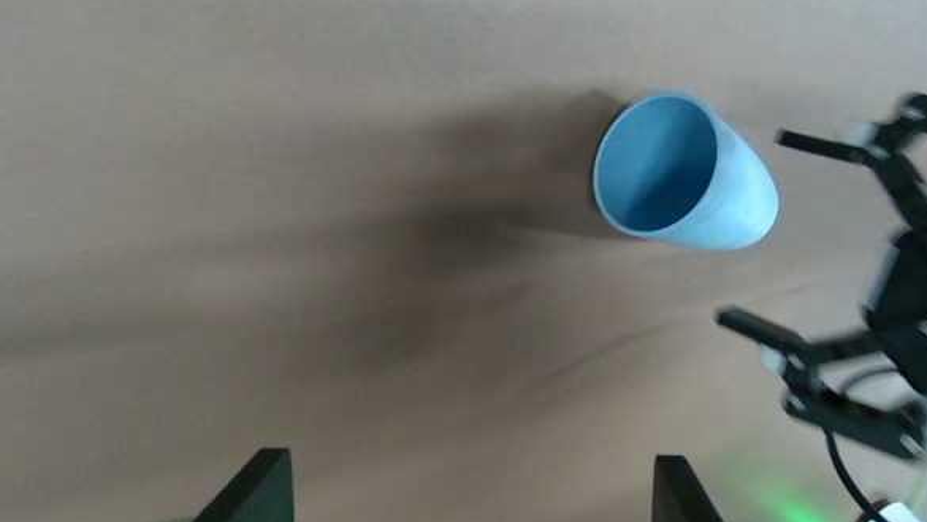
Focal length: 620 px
Identify whether the light-blue cup at (677, 178) is left or right of the gripper in the image.
I'm going with right.

Give the up/down error between the gripper's forward axis and the light-blue cup at (677, 178), measured in the wrist camera view. [cm]
The light-blue cup at (677, 178) is 9.1 centimeters up.

How much more must the gripper move forward for its fingers to be level with the light-blue cup at (677, 178)? [cm]
22.6 centimeters from the fingertips.

